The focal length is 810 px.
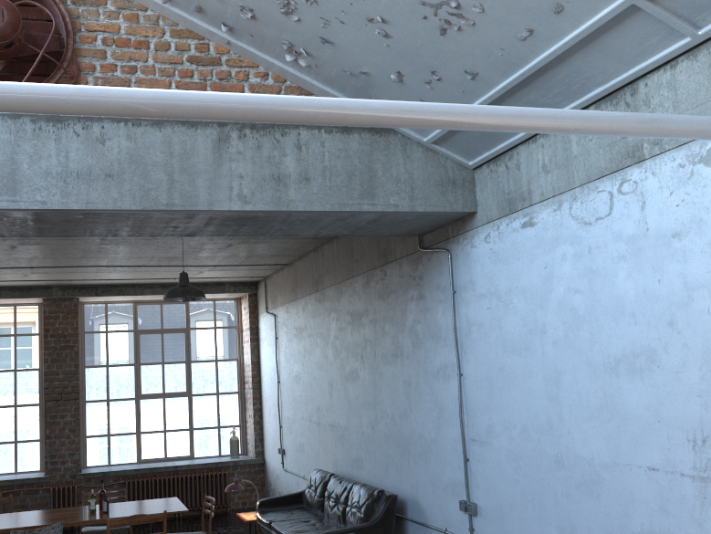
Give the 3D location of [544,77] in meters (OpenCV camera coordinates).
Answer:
(1.16, -1.17, 5.03)

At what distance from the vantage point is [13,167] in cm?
541

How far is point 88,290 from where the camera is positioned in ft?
43.8

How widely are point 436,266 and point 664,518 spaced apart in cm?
322

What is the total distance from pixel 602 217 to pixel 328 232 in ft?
8.78

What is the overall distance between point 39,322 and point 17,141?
908cm

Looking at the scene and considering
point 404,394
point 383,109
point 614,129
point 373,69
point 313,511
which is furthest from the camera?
point 313,511

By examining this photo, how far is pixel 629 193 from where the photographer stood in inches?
188

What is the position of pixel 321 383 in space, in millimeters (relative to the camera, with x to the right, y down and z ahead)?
(-448, 1541, 10661)

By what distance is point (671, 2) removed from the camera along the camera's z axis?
4.05m

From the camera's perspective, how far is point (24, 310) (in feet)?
45.2

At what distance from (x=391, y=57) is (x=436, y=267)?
92.0 inches

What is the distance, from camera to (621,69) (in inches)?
185

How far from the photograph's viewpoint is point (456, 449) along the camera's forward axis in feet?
22.8

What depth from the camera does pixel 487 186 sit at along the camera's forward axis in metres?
6.36

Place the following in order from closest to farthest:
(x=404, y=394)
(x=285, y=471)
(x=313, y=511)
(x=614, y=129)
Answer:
(x=614, y=129)
(x=404, y=394)
(x=313, y=511)
(x=285, y=471)

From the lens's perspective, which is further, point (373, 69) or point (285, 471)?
point (285, 471)

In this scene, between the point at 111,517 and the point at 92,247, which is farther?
the point at 92,247

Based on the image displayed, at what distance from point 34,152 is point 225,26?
5.33 feet

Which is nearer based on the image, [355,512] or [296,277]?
[355,512]

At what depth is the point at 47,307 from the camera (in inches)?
519

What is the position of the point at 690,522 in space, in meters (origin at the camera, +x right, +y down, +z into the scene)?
(1.77, 1.35, 4.35)

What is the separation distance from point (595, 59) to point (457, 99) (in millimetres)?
1170
